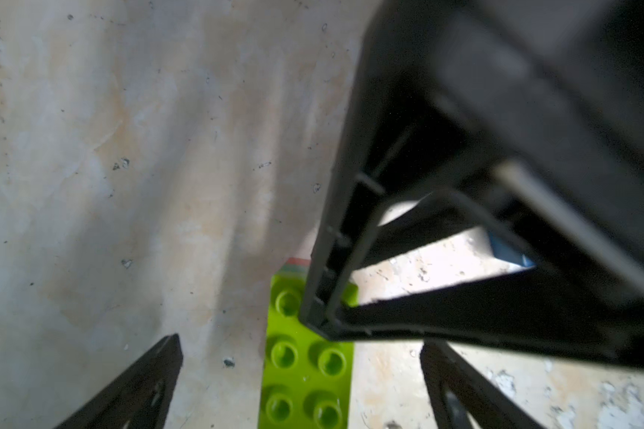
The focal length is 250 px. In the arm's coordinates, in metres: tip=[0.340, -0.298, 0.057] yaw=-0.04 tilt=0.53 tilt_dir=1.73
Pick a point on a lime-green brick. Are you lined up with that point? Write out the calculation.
Lime-green brick: at (303, 387)
Going straight down, the gripper lands at: (314, 308)
Error right in the image ≈ 0.000 m
Error up in the image ≈ -0.011 m
Image right, in the arm's axes = (cos(yaw), sin(yaw)) = (cos(-0.04), sin(-0.04)) = (0.999, -0.040)
Image up, in the arm's axes = (-sin(yaw), cos(yaw)) = (0.040, 0.999)
Move = error right * image right + error up * image up = 0.000 * (0.999, -0.040) + (-0.011) * (0.040, 0.999) = (0.000, -0.011) m
Goal = tip + move = (0.340, -0.298) + (0.000, -0.011) = (0.340, -0.309) m
Length of the move = sqrt(0.000^2 + (-0.011)^2) = 0.011 m
Lined up (within 0.02 m)? 0.011 < 0.02, so yes
